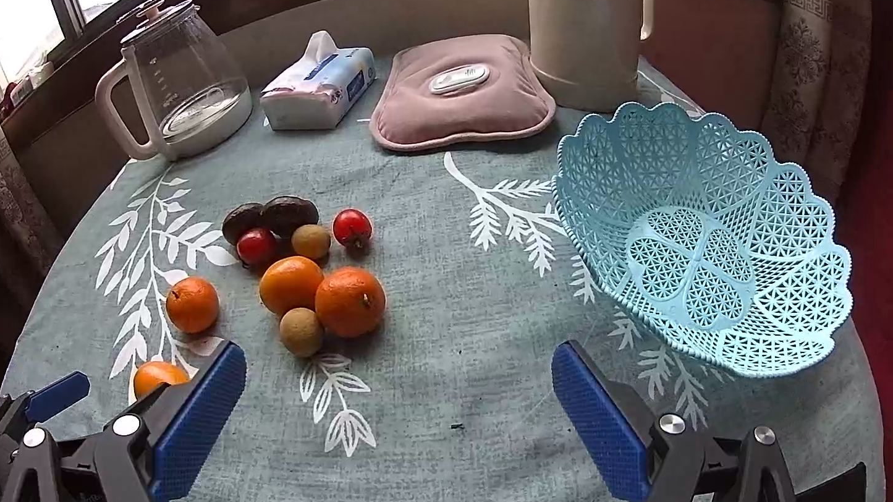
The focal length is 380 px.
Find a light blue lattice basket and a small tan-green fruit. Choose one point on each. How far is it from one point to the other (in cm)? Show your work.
Light blue lattice basket: pixel (709, 238), depth ≈ 19.7 cm
Small tan-green fruit: pixel (300, 331), depth ≈ 20.2 cm
Gap across the image ≈ 27.4 cm
Depth gap = 20.2 - 19.7 = 0.5 cm
Total distance = √(gap across the image² + depth gap²) = √(27.4² + 0.5²) = 27.4 cm
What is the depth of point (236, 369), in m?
0.10
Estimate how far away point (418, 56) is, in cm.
41.7
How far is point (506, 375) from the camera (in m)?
0.18
